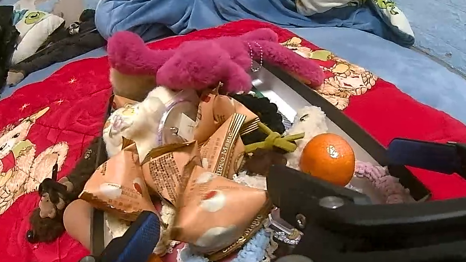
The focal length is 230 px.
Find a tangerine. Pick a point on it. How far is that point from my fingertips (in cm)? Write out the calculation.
Where the fingertips would meet: pixel (256, 205), depth ~ 13.1 cm
Tangerine: pixel (328, 157), depth ~ 13.9 cm
Forward = object depth - fingertip depth = 13.9 - 13.1 = 0.8 cm
Right of the fingertips ~ 4.5 cm
Down from the fingertips ~ -2.7 cm
Total distance = sqrt(forward**2 + right**2 + down**2) = sqrt(0.8**2 + 4.5**2 + (-2.7)**2) = 5.3 cm
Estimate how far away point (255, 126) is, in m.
0.171
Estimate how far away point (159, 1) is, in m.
0.584
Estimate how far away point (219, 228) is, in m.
0.102
